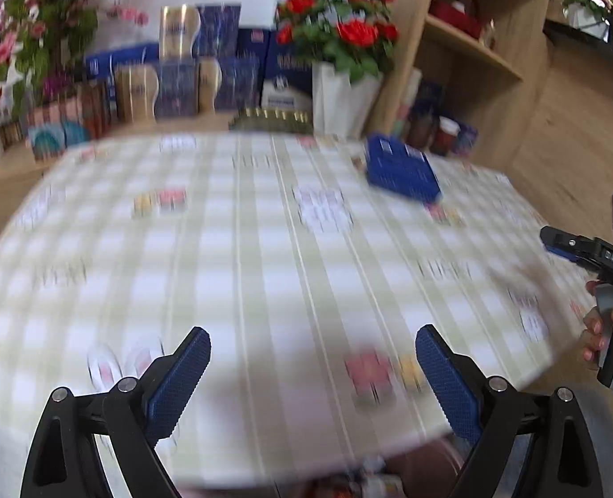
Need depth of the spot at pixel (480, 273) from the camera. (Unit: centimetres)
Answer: 32.8 cm
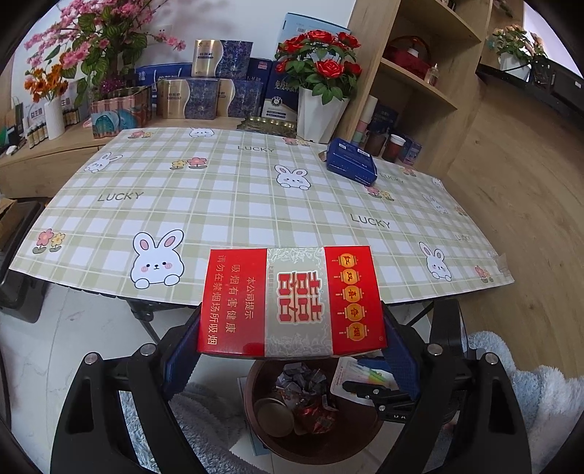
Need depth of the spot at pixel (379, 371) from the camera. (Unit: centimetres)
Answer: 26.4 cm
